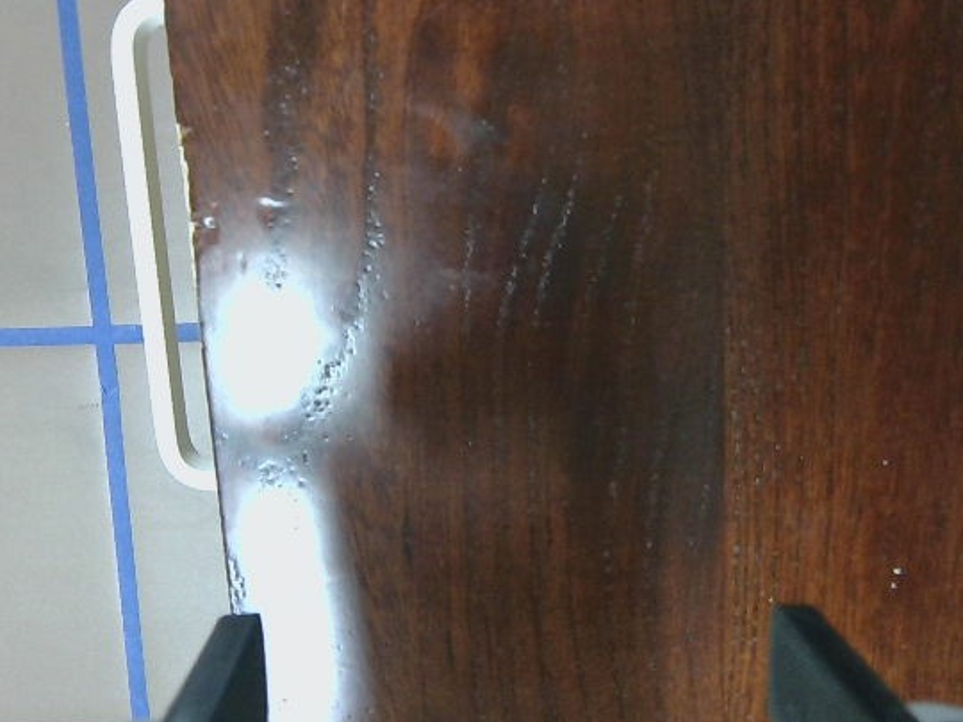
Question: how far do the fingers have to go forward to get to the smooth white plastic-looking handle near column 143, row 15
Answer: 121 millimetres

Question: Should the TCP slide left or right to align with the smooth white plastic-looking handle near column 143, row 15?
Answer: Left

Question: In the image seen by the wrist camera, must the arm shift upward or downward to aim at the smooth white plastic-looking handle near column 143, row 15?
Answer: Up

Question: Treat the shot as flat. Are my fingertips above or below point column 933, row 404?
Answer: Below

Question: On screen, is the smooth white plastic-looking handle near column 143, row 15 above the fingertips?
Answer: Yes

